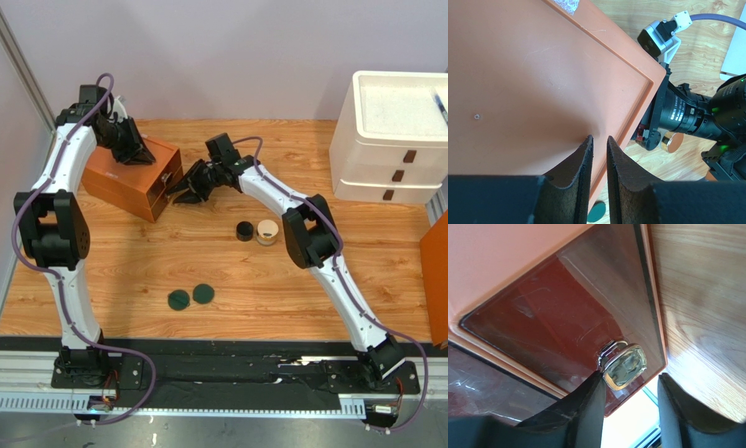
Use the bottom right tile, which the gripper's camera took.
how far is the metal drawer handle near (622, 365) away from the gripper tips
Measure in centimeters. 2.1cm
